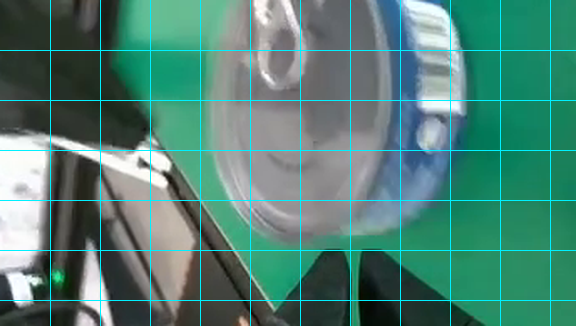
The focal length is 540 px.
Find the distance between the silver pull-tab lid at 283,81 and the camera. 154 millimetres
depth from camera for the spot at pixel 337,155 139 millimetres
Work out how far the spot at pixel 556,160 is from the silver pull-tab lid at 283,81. 74 millimetres
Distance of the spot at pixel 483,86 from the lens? 146 millimetres
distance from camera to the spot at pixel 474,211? 149 millimetres
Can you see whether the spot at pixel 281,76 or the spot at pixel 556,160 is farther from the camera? the spot at pixel 281,76
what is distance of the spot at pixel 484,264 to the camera 146 millimetres
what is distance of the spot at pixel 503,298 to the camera 141 millimetres
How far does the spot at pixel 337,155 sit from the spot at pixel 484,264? 51 millimetres
